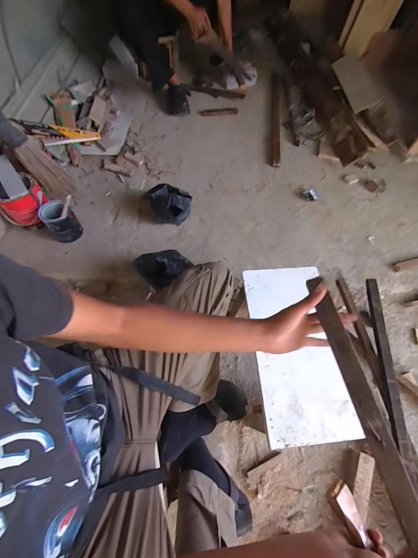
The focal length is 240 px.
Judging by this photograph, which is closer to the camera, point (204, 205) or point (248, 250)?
point (248, 250)

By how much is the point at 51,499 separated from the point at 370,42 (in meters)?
2.552

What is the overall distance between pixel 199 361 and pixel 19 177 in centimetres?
95.0

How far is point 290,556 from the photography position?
279 mm

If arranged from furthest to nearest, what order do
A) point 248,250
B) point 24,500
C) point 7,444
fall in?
point 248,250, point 24,500, point 7,444

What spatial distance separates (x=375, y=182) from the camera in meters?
1.183

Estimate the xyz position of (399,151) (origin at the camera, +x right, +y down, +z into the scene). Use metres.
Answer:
(1.028, -0.683, 1.332)

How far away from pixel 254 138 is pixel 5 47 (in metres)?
1.158

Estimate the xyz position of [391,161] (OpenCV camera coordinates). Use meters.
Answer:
(0.970, -0.623, 1.312)

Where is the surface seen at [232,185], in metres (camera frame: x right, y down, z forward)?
(0.113, -0.441, 1.176)

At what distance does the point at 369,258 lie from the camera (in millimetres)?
1015

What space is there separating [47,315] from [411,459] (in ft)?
3.084

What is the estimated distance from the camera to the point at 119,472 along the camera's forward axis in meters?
0.395

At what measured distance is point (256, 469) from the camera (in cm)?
69.6

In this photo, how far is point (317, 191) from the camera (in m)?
1.198

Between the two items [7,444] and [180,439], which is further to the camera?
[180,439]

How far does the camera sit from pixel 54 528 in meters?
0.284

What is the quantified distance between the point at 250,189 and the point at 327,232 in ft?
1.311

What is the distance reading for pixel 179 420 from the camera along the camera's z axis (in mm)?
586

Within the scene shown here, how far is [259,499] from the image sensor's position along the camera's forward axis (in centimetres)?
67.1

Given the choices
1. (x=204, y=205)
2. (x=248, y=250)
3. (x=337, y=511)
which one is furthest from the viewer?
(x=204, y=205)

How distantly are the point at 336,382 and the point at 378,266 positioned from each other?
0.647 meters
